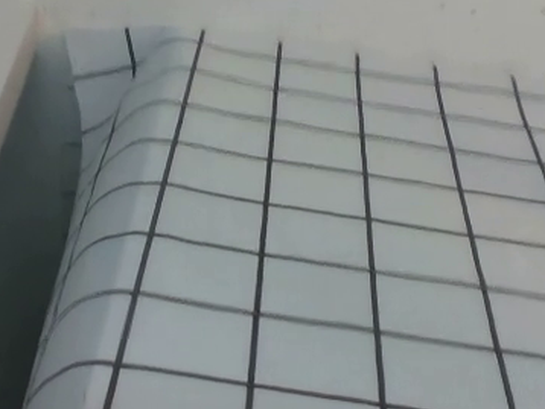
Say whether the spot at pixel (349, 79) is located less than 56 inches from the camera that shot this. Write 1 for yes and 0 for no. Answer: 1
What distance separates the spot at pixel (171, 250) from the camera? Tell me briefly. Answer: Around 16 inches.
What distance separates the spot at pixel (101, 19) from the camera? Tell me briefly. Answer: Around 24 inches.
